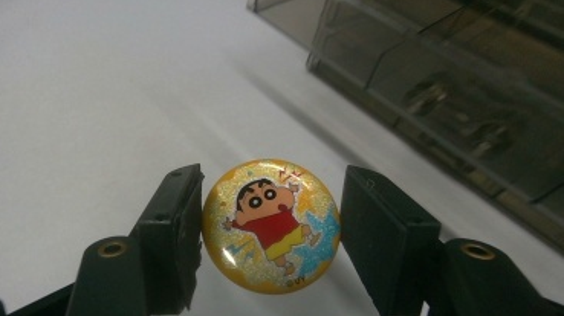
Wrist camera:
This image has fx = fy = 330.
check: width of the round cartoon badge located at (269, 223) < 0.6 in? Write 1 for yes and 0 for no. 0
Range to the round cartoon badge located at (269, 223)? 3.4 in.
